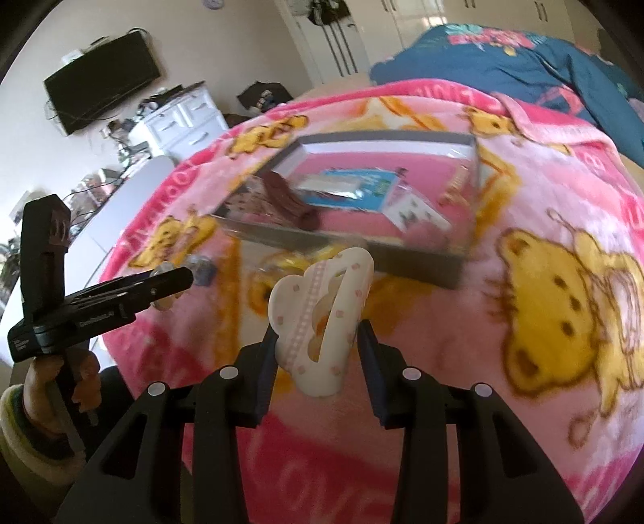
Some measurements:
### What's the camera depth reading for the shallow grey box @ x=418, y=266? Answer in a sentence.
The depth of the shallow grey box @ x=418, y=266 is 6.9 inches.

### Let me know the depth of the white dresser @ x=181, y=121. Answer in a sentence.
In camera coordinates, the white dresser @ x=181, y=121 has a depth of 44.8 inches.

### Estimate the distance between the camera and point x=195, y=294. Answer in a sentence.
The distance between the camera and point x=195, y=294 comes out to 10.5 inches.

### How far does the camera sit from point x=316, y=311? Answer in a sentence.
The camera sees point x=316, y=311 at a depth of 4.3 inches.

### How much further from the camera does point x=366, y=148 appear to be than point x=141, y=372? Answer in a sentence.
Taking point x=141, y=372 as the reference, point x=366, y=148 is farther away by 6.1 inches.

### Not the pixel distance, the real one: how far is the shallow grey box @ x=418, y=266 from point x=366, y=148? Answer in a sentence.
Measured point to point, the shallow grey box @ x=418, y=266 and point x=366, y=148 are 10.3 inches apart.

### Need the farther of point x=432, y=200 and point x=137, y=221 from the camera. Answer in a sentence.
Of point x=432, y=200 and point x=137, y=221, the one sitting further away is point x=137, y=221.

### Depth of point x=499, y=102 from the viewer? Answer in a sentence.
Point x=499, y=102 has a depth from the camera of 11.9 inches.

